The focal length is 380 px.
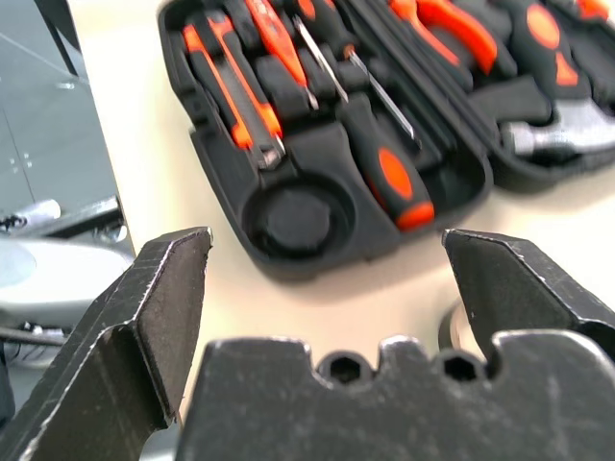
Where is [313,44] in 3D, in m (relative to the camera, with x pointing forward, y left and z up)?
(0.265, -0.006, 0.126)

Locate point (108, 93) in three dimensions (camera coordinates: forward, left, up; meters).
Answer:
(0.273, 0.142, 0.096)

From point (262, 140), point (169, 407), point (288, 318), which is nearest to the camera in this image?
point (169, 407)

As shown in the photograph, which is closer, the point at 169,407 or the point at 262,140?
the point at 169,407

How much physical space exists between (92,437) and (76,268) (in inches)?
15.52

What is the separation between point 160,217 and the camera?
22.1cm

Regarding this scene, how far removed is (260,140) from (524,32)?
0.630 feet

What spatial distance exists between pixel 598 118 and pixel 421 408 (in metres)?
0.252

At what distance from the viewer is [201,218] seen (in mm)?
220

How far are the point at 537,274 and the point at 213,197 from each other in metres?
0.188

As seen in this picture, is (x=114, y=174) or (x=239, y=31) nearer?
(x=114, y=174)

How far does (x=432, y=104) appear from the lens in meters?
0.228

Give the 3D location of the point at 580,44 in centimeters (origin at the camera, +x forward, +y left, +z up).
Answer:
(25.6, -18.4, 12.2)

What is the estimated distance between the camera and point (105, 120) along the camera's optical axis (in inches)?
10.22

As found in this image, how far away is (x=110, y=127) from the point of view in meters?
0.257

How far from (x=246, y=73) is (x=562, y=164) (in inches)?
7.70

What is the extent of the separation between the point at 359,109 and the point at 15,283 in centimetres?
33.5

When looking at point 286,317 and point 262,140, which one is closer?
point 286,317

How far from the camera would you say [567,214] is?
208 millimetres

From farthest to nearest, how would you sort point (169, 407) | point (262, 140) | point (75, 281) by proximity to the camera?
point (75, 281), point (262, 140), point (169, 407)

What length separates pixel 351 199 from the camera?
197mm

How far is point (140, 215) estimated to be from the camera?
22.2 centimetres

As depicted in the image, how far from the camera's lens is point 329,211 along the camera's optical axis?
200 mm
